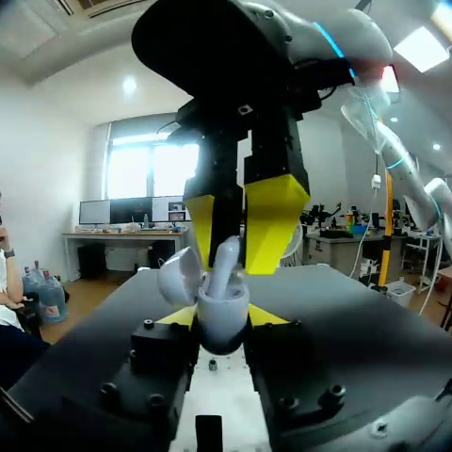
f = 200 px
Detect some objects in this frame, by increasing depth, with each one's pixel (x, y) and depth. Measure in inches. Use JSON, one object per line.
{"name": "yellow container", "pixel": [349, 217], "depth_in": 60.8}
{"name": "white desk", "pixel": [72, 241], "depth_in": 89.1}
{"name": "computer monitor", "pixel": [94, 212], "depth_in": 93.7}
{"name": "computer monitor", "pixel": [134, 209], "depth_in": 95.1}
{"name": "computer monitor", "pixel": [170, 208], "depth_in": 96.3}

